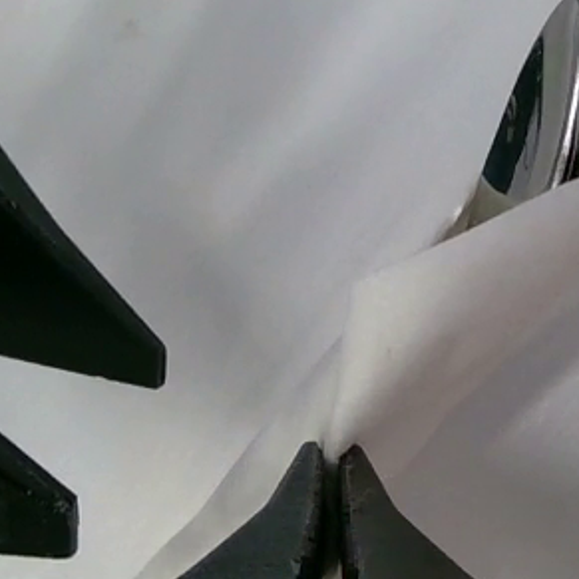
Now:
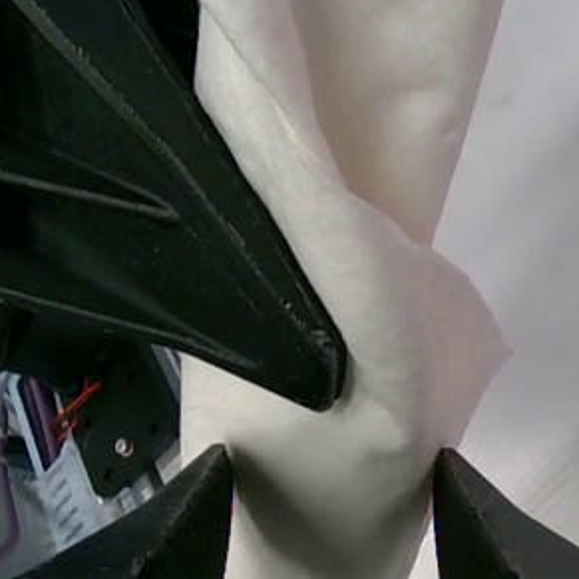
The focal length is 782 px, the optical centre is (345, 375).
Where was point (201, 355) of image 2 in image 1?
moved
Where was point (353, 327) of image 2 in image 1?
moved
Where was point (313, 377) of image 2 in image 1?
moved
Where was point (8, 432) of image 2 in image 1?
out of view
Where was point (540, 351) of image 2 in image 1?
[187, 369]
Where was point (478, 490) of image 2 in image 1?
on the gripper
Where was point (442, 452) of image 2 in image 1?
on the gripper
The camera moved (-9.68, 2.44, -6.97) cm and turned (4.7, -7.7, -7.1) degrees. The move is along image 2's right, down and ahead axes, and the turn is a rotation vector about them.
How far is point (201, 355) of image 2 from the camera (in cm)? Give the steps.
In image 1: it moved, so can't triangulate
Depth ≈ 12.9 cm
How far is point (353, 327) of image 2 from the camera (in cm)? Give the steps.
In image 1: it moved, so can't triangulate
Depth ≈ 11.2 cm
